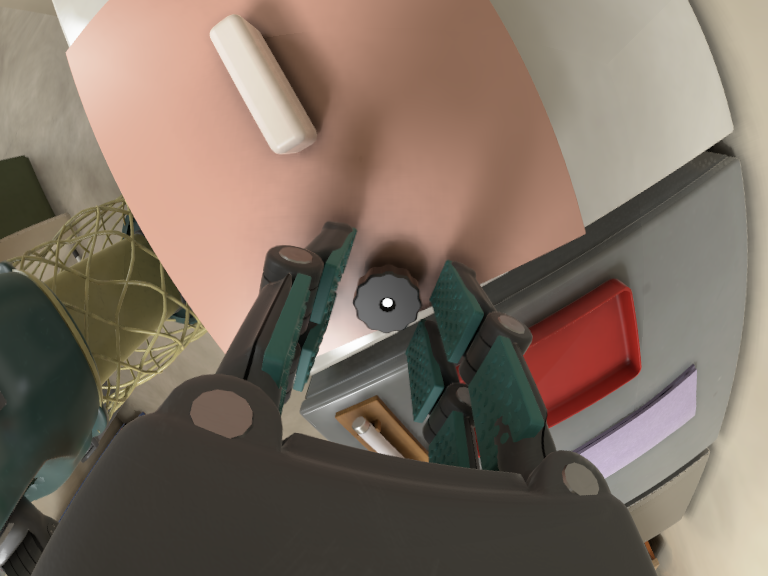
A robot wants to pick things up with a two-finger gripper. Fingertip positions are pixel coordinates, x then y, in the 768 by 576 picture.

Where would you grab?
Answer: [[331, 290], [443, 290]]

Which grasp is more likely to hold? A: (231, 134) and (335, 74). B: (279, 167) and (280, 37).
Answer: A

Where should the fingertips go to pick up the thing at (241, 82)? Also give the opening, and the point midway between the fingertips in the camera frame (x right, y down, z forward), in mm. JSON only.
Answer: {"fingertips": [[235, 112], [311, 62]], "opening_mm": 37, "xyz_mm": [-44, -78, 108]}

